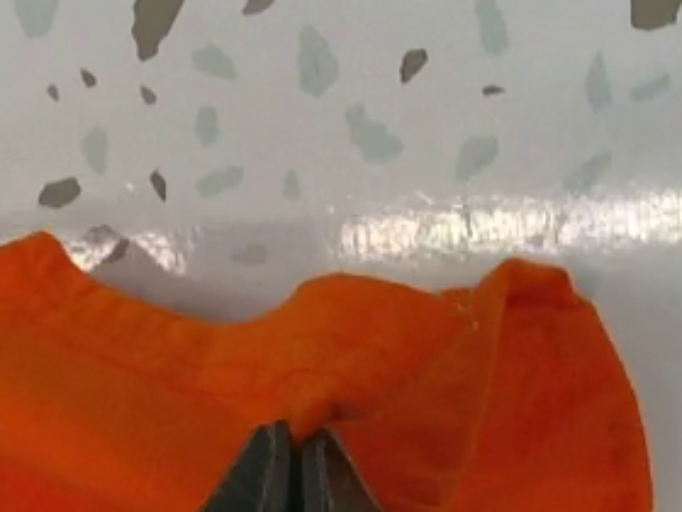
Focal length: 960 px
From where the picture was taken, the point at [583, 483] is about 25 centimeters away.
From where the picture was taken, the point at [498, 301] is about 25 centimeters away.
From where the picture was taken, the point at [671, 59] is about 26 centimeters away.
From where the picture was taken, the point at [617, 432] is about 25 centimeters away.
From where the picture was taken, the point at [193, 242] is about 28 centimeters away.
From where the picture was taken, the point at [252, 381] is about 26 centimeters away.
